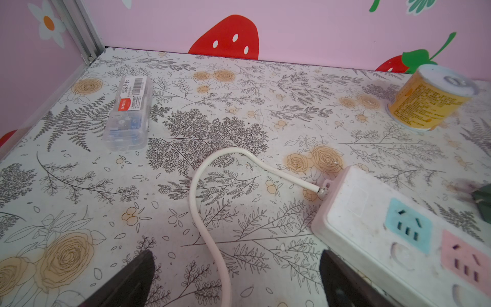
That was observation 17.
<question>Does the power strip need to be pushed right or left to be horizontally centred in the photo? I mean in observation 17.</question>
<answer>left</answer>
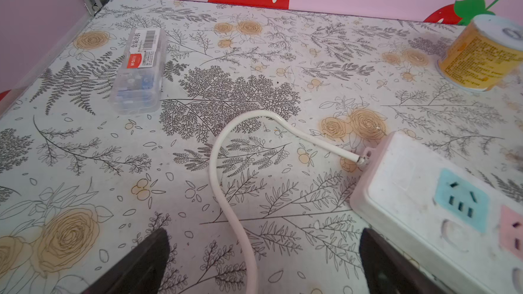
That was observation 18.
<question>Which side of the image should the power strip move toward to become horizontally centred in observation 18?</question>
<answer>left</answer>
